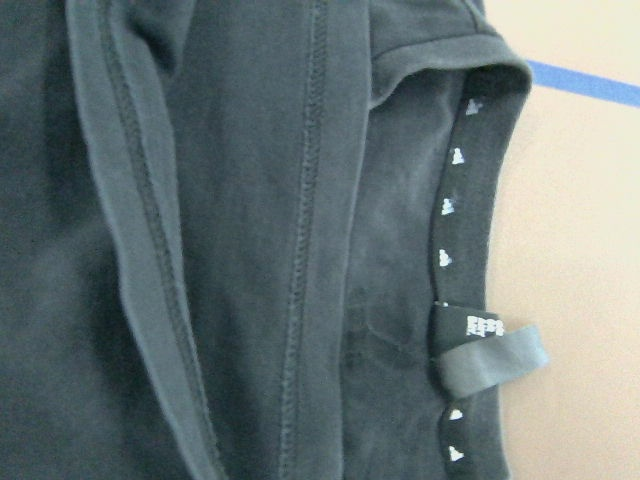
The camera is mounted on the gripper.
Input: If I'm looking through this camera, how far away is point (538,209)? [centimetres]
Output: 19.5
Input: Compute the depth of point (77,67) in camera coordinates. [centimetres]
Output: 13.6
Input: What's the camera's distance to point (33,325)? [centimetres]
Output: 13.3
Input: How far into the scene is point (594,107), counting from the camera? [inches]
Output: 8.1
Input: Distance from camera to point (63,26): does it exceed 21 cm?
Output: no
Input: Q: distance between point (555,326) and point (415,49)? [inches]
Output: 5.0
